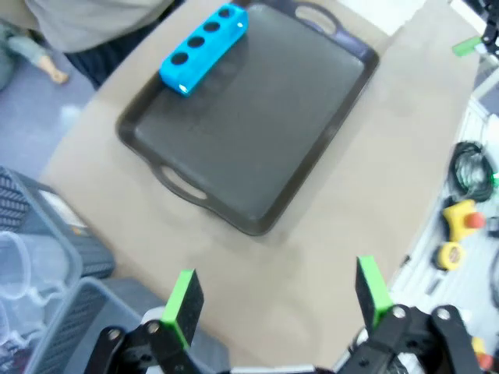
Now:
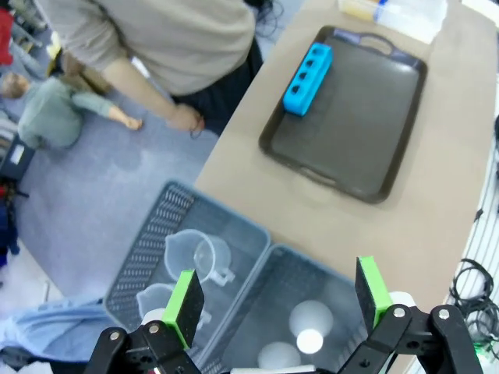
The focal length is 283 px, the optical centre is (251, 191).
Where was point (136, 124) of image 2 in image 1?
[62, 78]
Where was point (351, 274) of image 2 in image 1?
[209, 319]
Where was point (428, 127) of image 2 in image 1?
[360, 139]
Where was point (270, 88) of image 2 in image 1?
[158, 54]
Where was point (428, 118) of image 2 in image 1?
[363, 128]
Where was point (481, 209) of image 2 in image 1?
[409, 255]
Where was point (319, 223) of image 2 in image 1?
[175, 245]
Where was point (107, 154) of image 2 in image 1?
[28, 107]
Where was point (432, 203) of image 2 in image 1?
[341, 245]
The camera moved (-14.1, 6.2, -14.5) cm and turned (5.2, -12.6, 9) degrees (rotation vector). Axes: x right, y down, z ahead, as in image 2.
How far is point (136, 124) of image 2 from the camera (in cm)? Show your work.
In image 1: (62, 78)
Lens distortion: too large to triangulate
Depth ≈ 176.7 cm
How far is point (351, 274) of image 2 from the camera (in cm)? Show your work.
In image 1: (209, 319)
Lens distortion: too large to triangulate
Depth ≈ 51.4 cm
